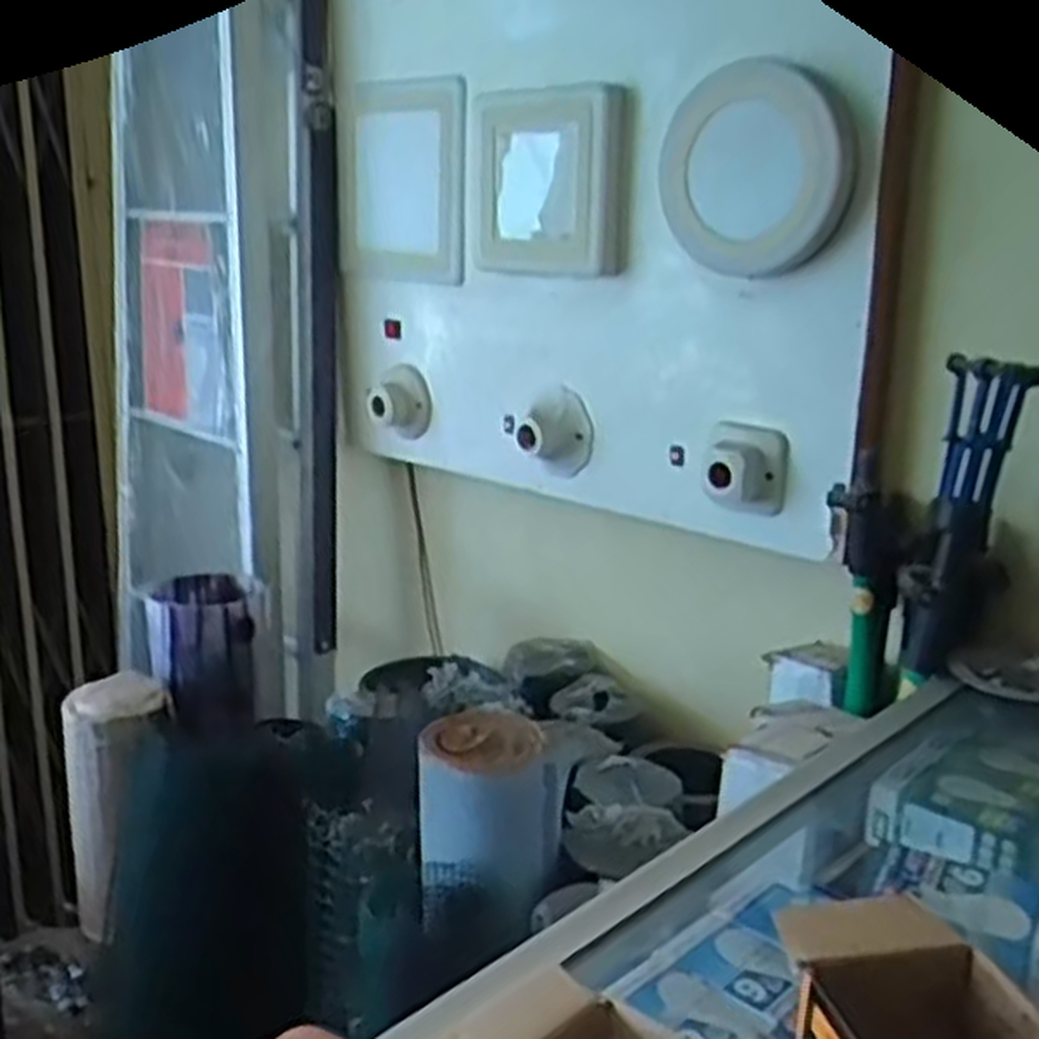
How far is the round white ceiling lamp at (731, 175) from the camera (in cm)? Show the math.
Endpoints: (756, 57), (756, 277)
Physical size ~ 22.6 cm
Size in the image = 277 - 57 = 220 px
Focal length ~ 1100 px
Distance = focal length * physical size / size in the image = 1100 * 22.6 / 220 = 113.0 cm
